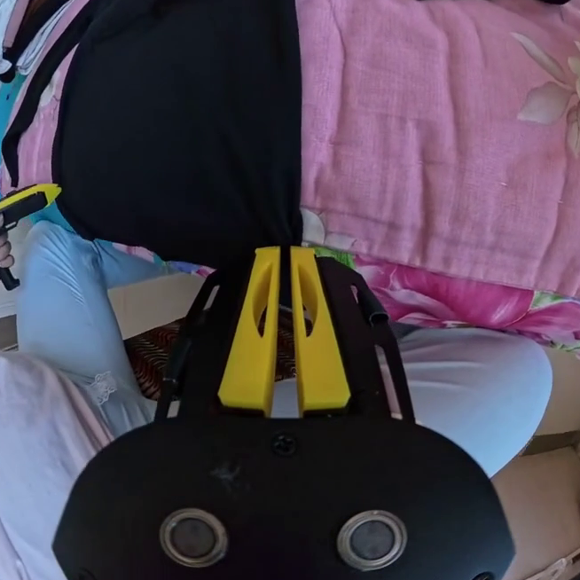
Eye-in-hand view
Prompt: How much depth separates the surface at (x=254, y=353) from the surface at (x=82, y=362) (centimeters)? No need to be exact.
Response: 16cm.

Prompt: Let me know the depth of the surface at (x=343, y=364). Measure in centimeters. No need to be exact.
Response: 7cm.

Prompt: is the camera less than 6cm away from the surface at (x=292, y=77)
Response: No.

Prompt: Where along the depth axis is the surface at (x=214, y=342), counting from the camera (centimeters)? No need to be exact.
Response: 8cm.

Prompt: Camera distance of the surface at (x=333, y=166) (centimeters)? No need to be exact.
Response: 12cm.

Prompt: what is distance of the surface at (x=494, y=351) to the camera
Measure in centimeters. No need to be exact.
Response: 15cm.

